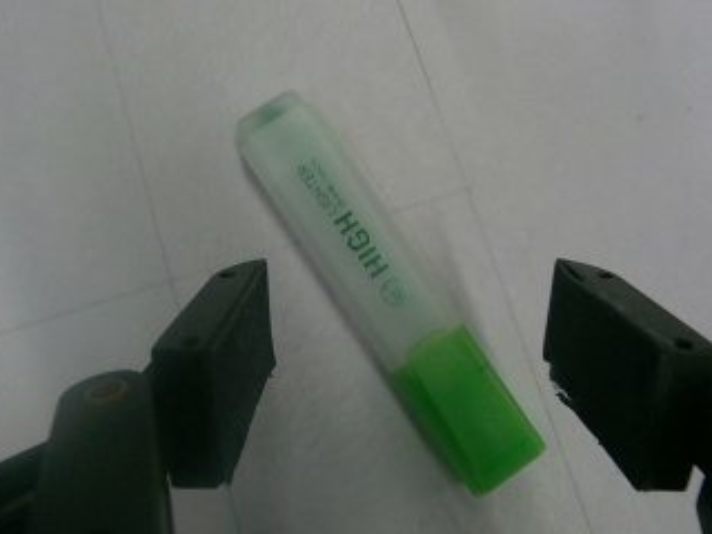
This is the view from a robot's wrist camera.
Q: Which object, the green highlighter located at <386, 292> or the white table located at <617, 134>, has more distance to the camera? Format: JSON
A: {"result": "white table"}
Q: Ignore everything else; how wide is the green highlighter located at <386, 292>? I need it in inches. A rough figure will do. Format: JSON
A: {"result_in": 1}
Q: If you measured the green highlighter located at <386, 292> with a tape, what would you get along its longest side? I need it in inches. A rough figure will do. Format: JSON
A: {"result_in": 5}
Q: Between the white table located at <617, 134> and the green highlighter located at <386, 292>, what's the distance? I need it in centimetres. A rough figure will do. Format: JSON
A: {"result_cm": 9}
